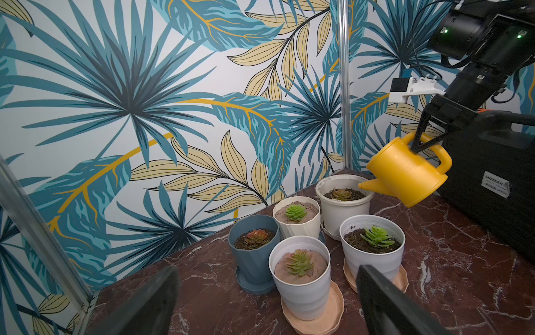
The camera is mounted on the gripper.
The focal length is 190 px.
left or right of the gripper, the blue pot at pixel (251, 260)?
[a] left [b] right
a
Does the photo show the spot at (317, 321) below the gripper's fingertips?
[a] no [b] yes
b
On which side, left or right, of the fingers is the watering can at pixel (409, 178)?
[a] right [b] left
a
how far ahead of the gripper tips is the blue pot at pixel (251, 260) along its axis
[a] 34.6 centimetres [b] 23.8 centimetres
b
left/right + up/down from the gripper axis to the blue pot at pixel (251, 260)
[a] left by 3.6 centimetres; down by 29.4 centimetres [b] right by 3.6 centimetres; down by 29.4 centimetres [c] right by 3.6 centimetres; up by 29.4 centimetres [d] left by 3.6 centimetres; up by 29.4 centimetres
a
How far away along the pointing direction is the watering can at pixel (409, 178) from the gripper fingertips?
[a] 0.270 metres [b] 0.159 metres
a
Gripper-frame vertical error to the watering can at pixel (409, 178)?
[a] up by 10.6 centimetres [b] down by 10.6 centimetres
b
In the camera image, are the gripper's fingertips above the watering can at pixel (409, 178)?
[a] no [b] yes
a
